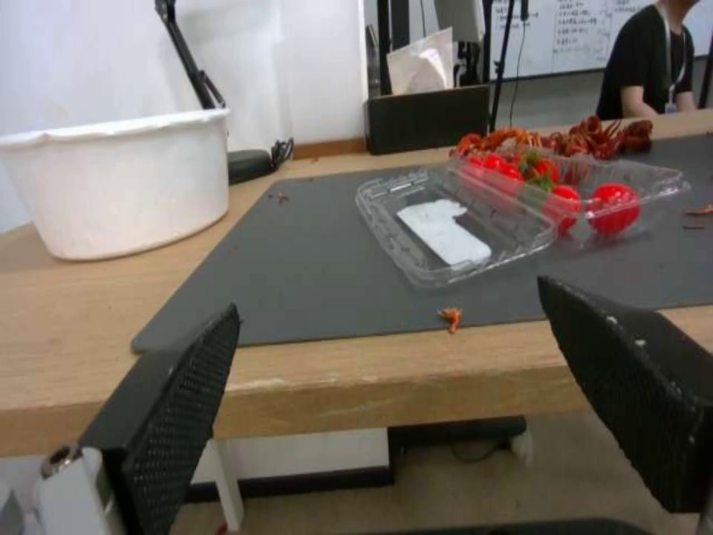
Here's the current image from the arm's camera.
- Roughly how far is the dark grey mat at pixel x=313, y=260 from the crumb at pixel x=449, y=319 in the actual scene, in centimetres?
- 12.7 cm
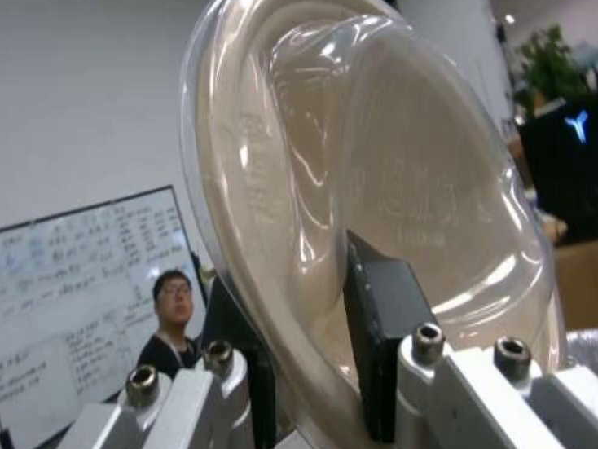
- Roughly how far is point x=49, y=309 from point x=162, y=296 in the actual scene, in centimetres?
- 71.0 cm
